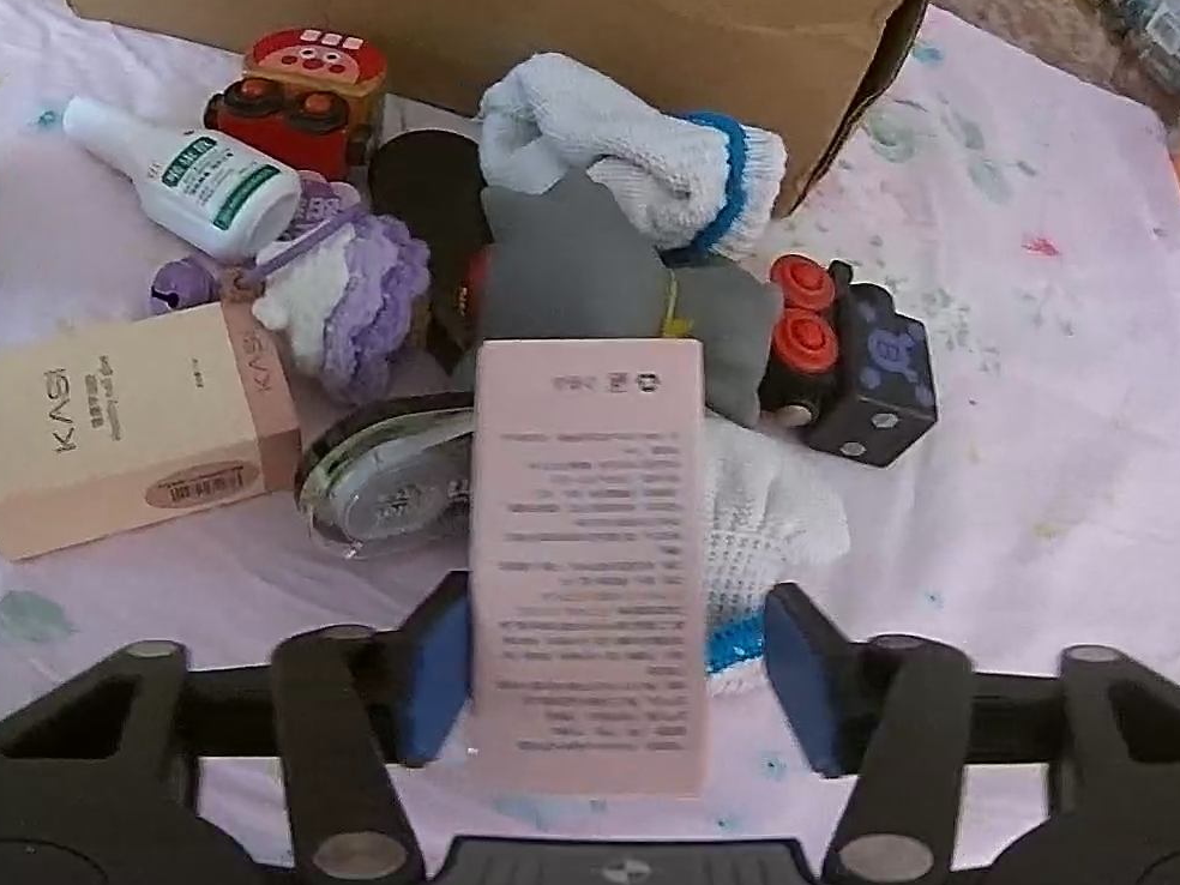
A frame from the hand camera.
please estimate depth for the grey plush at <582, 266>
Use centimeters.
20.1 centimeters
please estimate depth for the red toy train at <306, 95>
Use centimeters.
23.6 centimeters
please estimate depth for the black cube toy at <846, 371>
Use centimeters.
22.7 centimeters
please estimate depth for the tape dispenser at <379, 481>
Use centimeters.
16.8 centimeters
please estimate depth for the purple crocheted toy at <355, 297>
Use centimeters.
19.0 centimeters
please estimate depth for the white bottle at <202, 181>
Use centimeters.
21.8 centimeters
